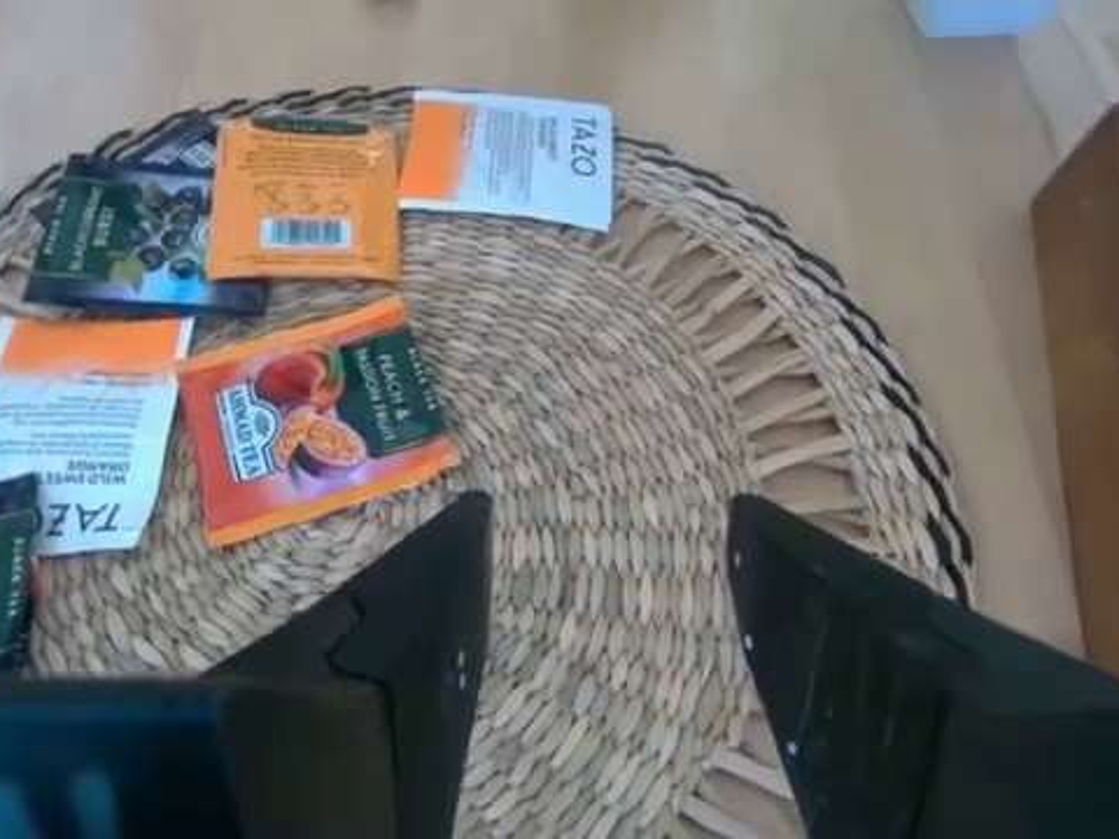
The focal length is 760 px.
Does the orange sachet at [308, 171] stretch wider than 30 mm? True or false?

true

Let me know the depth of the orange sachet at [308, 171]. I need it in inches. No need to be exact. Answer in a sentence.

The camera is separated from the orange sachet at [308, 171] by 11 in.

